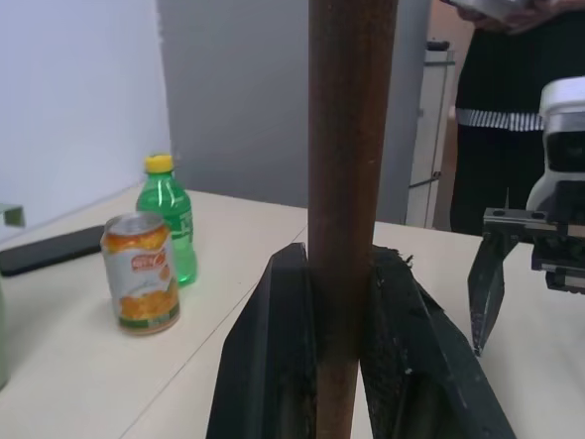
In this photo, of the point at column 334, row 315 and the point at column 180, row 327, the one closer to the camera is the point at column 334, row 315.
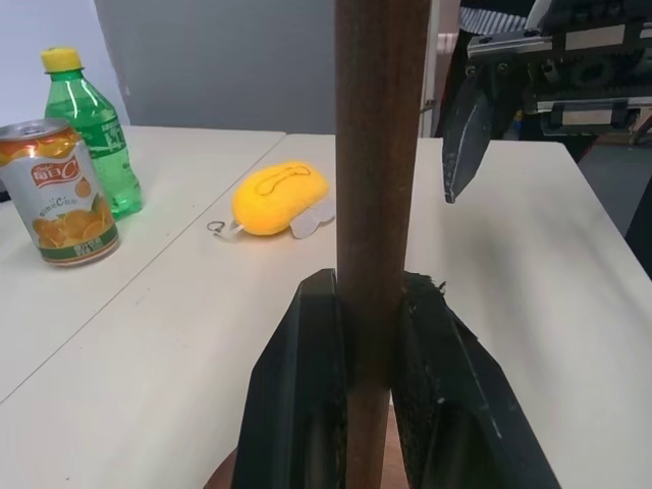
In this photo, of the point at column 512, row 83 and the point at column 84, row 344, the one closer to the camera is the point at column 512, row 83.
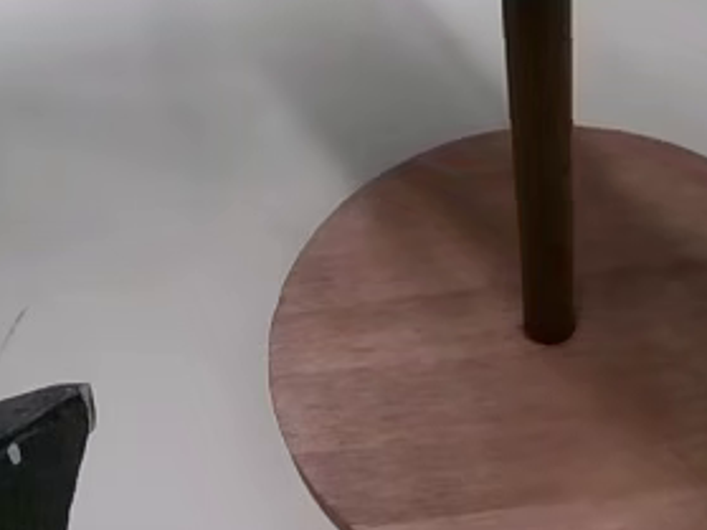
In this photo, of the point at column 13, row 168 and the point at column 467, row 229, the one closer to the camera is the point at column 467, row 229.
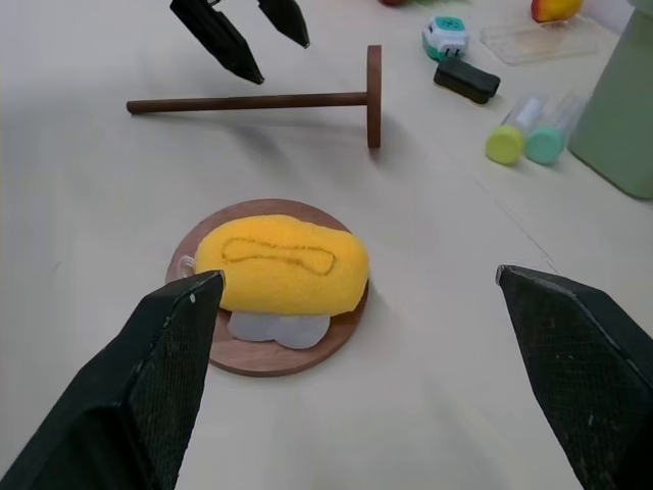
In this photo, of the point at column 403, row 114 and the point at column 331, row 387, the one closer to the camera is the point at column 331, row 387.
